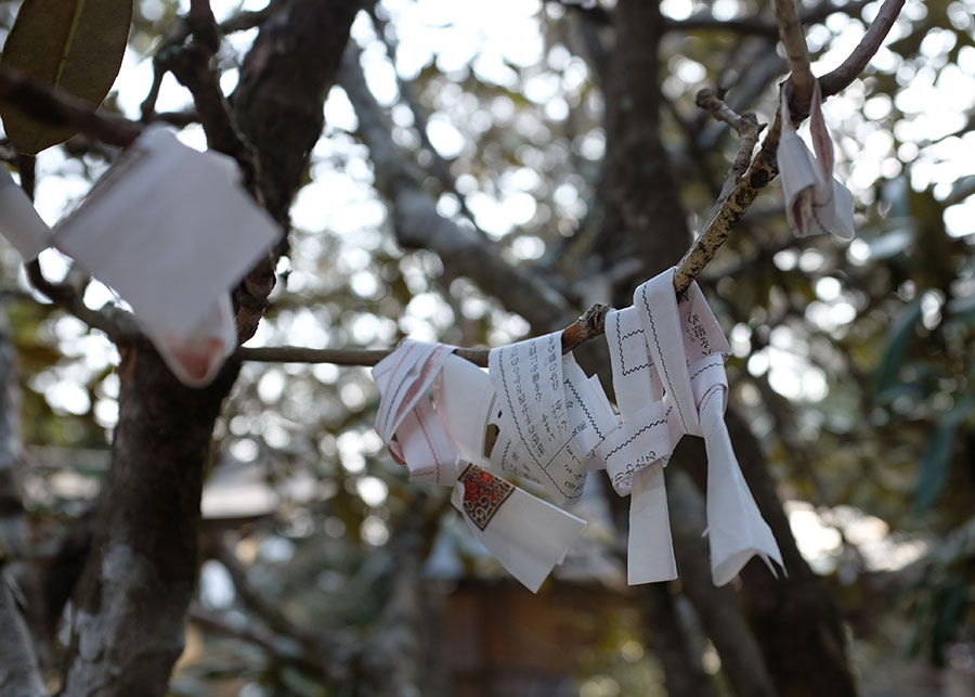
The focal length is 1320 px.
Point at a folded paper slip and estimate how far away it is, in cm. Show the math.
Position in the image: (668, 412)
Edge pixels: (651, 280), (716, 583)
Apparent size = sqrt((716 - 651)^2 + (583 - 280)^2) = 310 px
True size: about 11.7 cm
Distance = focal length * true size / apparent size = 1320 * 11.7 / 310 = 49.8 cm
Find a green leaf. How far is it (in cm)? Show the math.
Position in the image: (897, 346)
Edge pixels: (878, 394), (919, 295)
Apparent size = sqrt((919 - 878)^2 + (394 - 295)^2) = 107 px
True size: about 9.2 cm
Distance = focal length * true size / apparent size = 1320 * 9.2 / 107 = 113.5 cm
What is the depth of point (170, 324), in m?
0.39
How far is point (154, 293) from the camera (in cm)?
39.6
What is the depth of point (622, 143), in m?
1.01
